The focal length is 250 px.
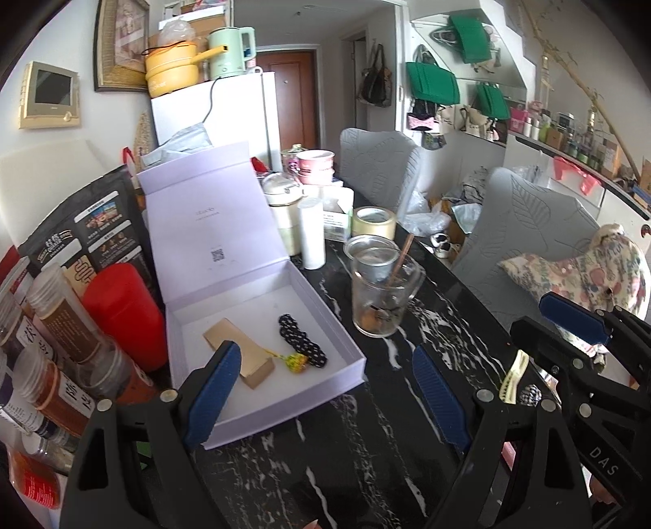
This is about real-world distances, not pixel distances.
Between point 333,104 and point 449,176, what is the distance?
6.270 ft

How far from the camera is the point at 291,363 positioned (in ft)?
0.99

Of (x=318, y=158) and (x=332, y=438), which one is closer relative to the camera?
(x=332, y=438)

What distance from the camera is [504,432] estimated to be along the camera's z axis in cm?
4.8

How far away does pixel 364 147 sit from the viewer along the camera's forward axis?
2.628 ft

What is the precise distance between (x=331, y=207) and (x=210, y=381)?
0.48 m

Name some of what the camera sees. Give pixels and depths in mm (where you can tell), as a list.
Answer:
- stick (402,255): 332 mm
- tape roll (373,222)
- cream hair clip (514,377): 253 mm
- black dotted clip (303,342): 325 mm
- black marble table (366,448): 233 mm
- open lilac box (285,401): 236 mm

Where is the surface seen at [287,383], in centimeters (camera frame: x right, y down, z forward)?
(-4.7, 14.0, 30.1)

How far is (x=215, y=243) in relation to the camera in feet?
1.26

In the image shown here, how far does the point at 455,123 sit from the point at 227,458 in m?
2.55

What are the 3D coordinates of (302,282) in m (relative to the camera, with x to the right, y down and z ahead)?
(-0.035, 0.011, 0.388)

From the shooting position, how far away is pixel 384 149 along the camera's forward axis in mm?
722

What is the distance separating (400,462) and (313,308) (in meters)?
0.25

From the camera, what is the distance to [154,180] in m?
0.36

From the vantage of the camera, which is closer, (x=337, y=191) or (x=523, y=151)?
(x=337, y=191)

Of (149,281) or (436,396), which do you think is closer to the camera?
(436,396)

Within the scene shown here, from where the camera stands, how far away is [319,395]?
26.6 centimetres

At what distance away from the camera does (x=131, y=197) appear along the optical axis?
29.8cm
